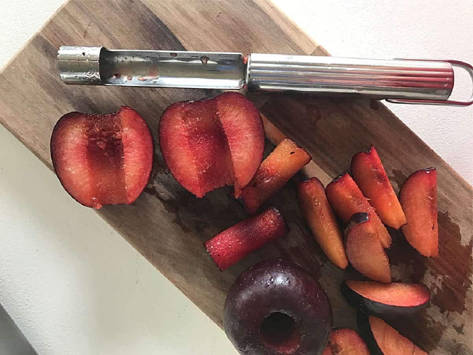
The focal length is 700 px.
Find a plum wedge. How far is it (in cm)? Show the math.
Position in the image: (213, 142)
Opposite edges: (161, 150), (264, 133)
Apparent span = √((264 - 161)² + (150 - 133)²) = 104 px
Physical span ≈ 5.4 cm
Distance = focal length × physical span / apparent span = 700 × 5.4 / 104 = 36.3 cm
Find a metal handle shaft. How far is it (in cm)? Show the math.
Position in the image: (351, 76)
Opposite edges: (248, 70), (452, 82)
Apparent span = √((452 - 248)² + (82 - 70)²) = 204 px
Physical span ≈ 10.8 cm
Distance = focal length × physical span / apparent span = 700 × 10.8 / 204 = 37.1 cm
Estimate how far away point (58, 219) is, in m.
0.411
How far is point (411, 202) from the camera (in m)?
0.387
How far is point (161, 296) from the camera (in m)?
0.412
